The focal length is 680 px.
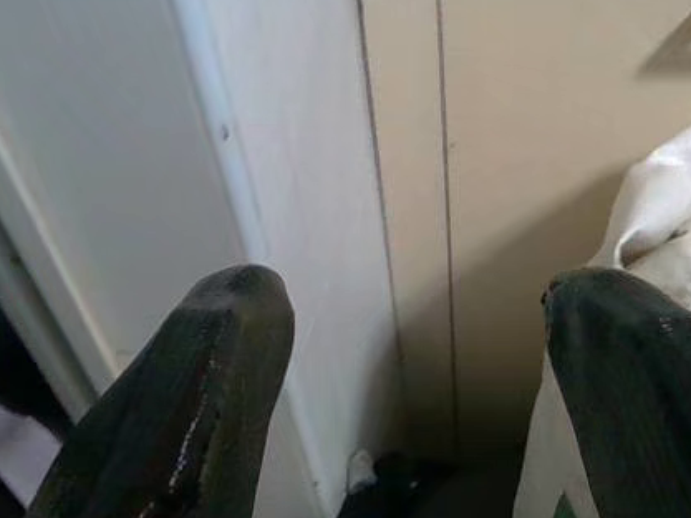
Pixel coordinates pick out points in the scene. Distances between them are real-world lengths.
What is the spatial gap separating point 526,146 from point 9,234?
371 millimetres

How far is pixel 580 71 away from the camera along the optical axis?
1.576ft

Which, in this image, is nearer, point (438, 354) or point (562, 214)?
point (562, 214)

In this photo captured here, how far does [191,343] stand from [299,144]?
340mm

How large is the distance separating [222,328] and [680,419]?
0.048m

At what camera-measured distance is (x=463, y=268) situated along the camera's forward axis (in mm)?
626

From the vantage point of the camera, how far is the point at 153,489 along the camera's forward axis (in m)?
0.060

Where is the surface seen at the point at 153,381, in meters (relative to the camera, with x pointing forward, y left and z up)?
(0.069, 0.019, -0.012)

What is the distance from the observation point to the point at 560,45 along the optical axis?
18.59 inches

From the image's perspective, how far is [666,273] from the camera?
388mm

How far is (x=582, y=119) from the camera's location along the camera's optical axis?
503mm

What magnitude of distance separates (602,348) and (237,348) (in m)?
0.044

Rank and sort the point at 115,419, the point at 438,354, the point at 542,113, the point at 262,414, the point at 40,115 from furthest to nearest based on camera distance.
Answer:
the point at 438,354, the point at 542,113, the point at 40,115, the point at 262,414, the point at 115,419

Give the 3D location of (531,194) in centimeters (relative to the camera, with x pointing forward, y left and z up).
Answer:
(55.6, -15.4, 5.3)

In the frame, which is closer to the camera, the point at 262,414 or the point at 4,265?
the point at 262,414

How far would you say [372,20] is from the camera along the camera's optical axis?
1.637 ft

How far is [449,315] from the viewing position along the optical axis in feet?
2.192

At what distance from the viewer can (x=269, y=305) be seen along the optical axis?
92 millimetres

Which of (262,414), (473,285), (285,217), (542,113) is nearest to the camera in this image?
(262,414)

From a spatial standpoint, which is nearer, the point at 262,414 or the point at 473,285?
the point at 262,414

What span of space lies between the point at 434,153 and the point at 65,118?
0.310 m

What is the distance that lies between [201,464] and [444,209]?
538mm

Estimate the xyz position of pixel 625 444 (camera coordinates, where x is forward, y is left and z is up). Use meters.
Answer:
(0.075, -0.031, -0.021)
